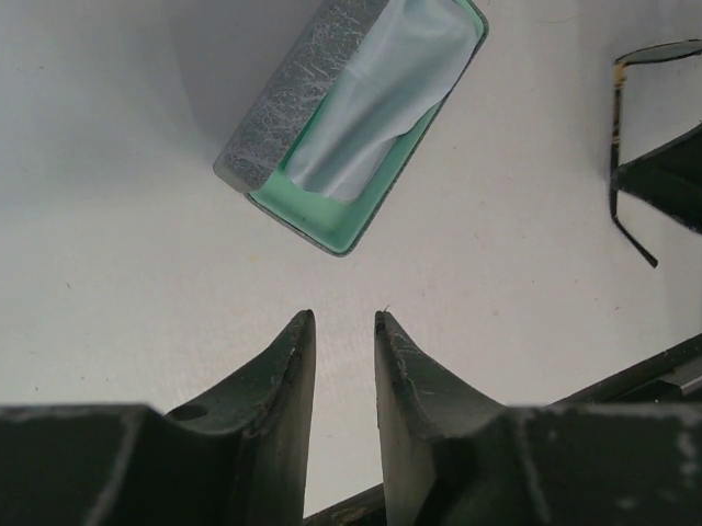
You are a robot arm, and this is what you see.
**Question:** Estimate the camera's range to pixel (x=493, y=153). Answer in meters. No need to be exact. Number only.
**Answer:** 0.30

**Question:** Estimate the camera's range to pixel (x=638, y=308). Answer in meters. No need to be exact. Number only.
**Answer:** 0.38

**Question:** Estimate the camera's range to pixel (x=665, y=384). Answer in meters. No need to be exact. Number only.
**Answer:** 0.41

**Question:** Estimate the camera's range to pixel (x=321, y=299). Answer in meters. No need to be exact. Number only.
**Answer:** 0.27

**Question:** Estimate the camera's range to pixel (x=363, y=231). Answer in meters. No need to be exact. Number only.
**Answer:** 0.27

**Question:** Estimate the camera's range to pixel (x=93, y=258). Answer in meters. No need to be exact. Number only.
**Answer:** 0.22

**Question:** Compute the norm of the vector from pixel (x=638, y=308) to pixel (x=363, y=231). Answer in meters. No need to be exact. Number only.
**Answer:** 0.26

